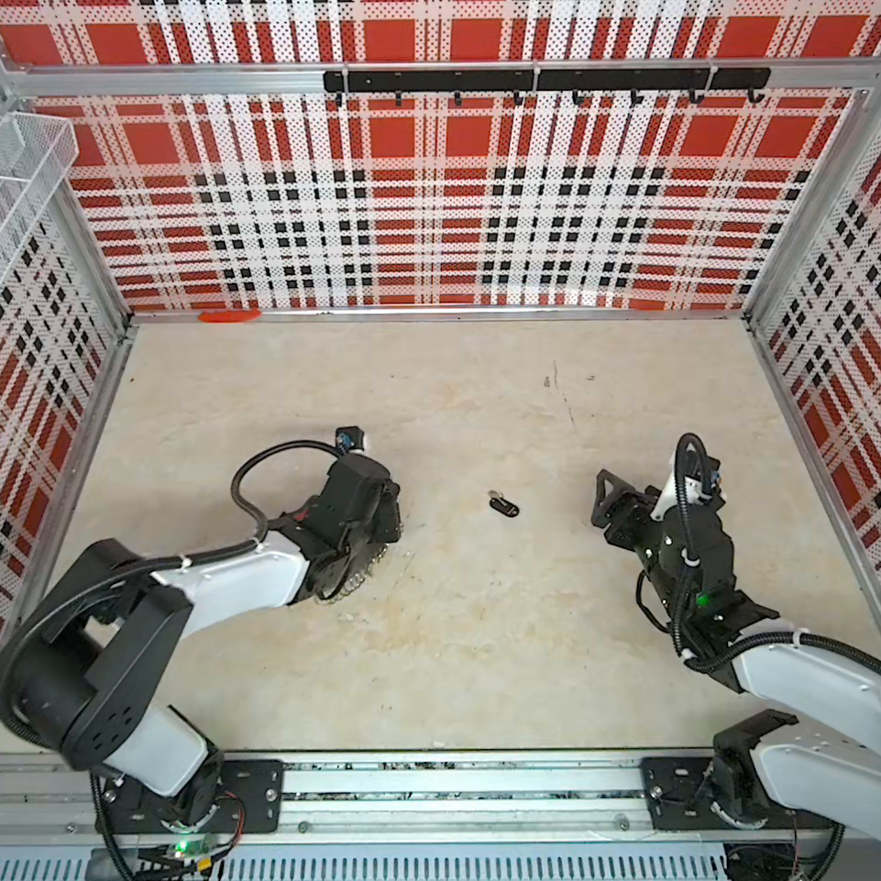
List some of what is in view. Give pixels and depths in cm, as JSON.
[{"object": "black key tag with key", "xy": [499, 501], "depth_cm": 98.9}]
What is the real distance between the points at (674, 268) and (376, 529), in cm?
76.8
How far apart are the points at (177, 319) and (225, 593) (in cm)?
85.1
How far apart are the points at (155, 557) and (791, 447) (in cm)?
96.5
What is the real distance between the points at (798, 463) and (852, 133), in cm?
49.1
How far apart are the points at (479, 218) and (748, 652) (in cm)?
78.0
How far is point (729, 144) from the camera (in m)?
1.031
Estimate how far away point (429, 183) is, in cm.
109.4
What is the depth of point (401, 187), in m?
1.097
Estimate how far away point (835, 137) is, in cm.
100.5
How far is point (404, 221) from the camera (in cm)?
115.1
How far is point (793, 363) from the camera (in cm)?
117.7
